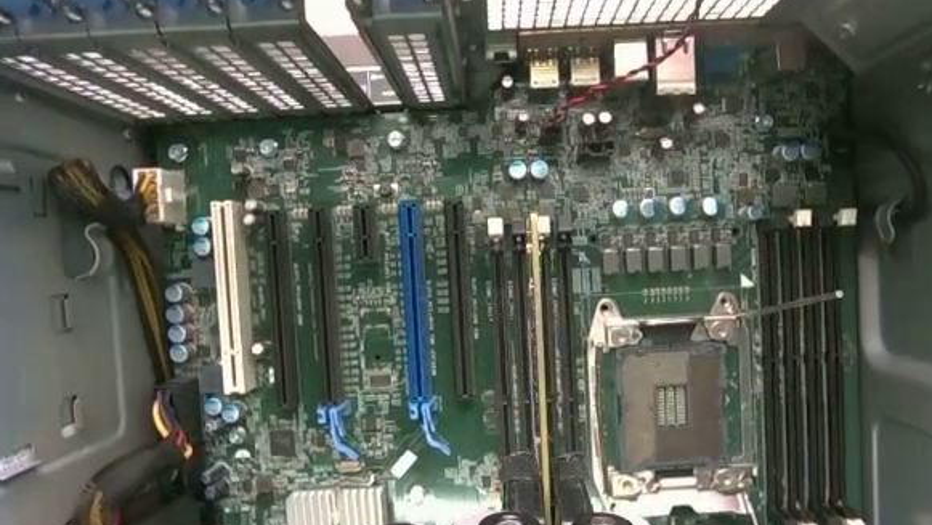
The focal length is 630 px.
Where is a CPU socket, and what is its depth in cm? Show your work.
Position in the image: (666, 406)
Endpoints: (667, 317), (672, 509)
Apparent span = √((672 − 667)² + (509 − 317)²) = 192 px
Physical span ≈ 8.8 cm
Depth = focal length × physical span / apparent span = 630 × 8.8 / 192 = 28.9 cm
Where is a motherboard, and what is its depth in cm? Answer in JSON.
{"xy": [369, 342], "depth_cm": 29.4}
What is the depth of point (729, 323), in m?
0.29
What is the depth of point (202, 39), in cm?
18.9
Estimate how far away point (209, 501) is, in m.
0.29
